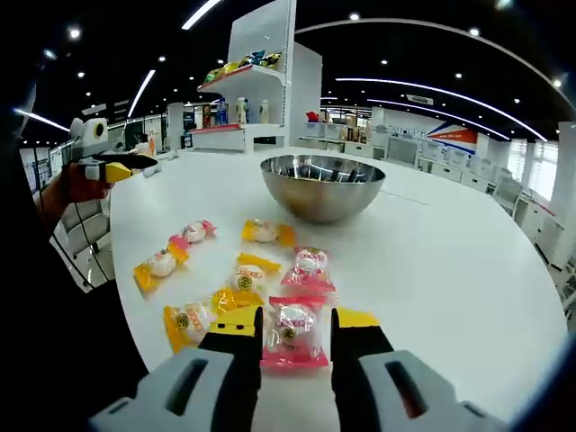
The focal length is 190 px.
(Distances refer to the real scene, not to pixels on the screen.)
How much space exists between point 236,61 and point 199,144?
0.806 m

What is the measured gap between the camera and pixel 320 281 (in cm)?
17.4

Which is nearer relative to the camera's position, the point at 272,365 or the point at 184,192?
the point at 272,365

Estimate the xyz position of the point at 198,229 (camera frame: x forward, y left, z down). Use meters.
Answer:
(0.242, 0.138, 0.018)

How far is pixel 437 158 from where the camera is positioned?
1722 mm

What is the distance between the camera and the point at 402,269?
0.677 feet

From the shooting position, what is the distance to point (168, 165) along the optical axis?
2.644ft

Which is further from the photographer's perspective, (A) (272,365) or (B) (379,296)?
(B) (379,296)

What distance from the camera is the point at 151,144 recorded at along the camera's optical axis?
3.493 ft

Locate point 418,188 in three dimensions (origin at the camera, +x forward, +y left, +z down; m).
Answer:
(0.543, -0.415, -0.097)

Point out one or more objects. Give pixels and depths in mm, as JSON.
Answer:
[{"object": "bowl", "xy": [322, 186], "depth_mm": 213}, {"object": "pink marshmallow", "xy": [292, 328], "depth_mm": 124}]

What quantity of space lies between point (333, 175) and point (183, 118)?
26.977ft

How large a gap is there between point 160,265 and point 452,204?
688 millimetres

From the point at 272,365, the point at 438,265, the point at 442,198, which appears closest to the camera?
the point at 272,365

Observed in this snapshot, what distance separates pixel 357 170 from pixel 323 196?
0.150 m

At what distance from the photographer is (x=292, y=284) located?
6.86 inches

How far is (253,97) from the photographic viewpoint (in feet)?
3.779

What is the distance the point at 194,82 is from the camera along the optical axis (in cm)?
401.1
